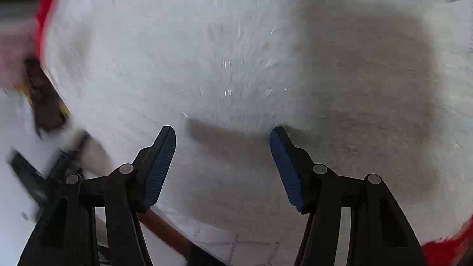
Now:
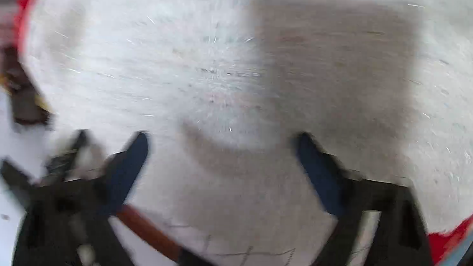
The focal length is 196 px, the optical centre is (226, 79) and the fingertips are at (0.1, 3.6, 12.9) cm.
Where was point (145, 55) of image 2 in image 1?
[151, 59]
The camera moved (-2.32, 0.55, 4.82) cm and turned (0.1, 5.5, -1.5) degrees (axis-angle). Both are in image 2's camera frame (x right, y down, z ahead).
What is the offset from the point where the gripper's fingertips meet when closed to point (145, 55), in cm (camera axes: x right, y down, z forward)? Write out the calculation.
Same point in image 1: (151, 59)
Lens distortion: too large to triangulate
Estimated depth ≈ 15.8 cm
Right of the camera ≈ -7.0 cm
Down from the camera ≈ -2.1 cm
From the fingertips = (right, down, depth) - fingertips = (-7.0, -2.1, 15.8) - (0.1, 3.6, 12.9) = (-7.1, -5.7, 2.9) cm
Would the fingertips close on that exact spot? no
